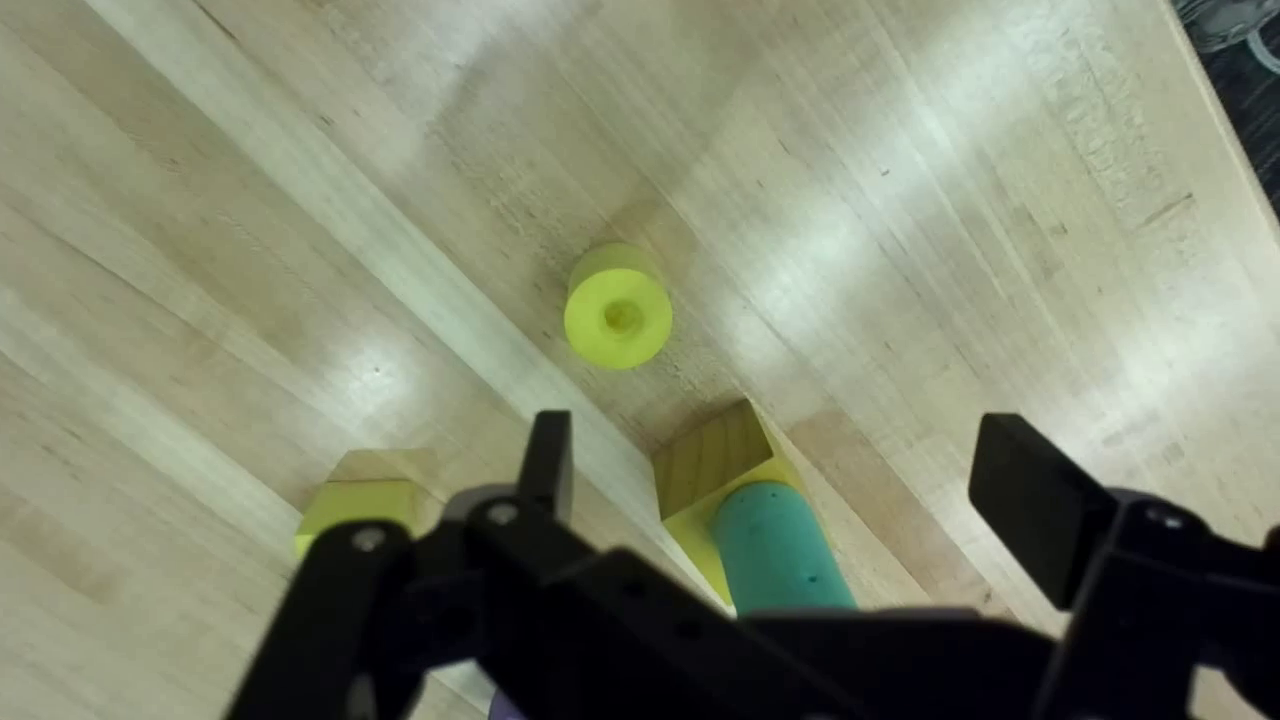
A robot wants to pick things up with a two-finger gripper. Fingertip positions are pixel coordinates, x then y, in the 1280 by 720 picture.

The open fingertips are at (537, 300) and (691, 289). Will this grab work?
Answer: Yes

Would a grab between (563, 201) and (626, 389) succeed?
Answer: Yes

